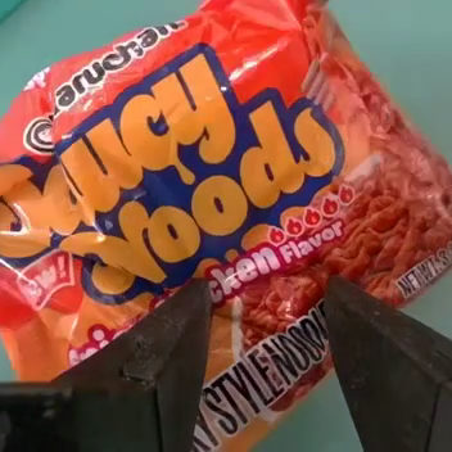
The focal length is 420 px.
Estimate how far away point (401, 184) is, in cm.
10.4
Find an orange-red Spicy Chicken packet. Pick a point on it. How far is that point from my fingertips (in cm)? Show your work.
Where the fingertips would meet: pixel (268, 297), depth ≈ 11.0 cm
Orange-red Spicy Chicken packet: pixel (207, 152), depth ≈ 9.5 cm
Forward = object depth − fingertip depth = 9.5 − 11.0 = -1.5 cm
Right of the fingertips ≈ -1.5 cm
Down from the fingertips ≈ -3.6 cm
Total distance = √(forward² + right² + down²) = √((-1.5)² + (-1.5)² + (-3.6)²) = 4.2 cm
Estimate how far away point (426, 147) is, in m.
0.111
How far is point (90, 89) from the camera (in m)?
0.094
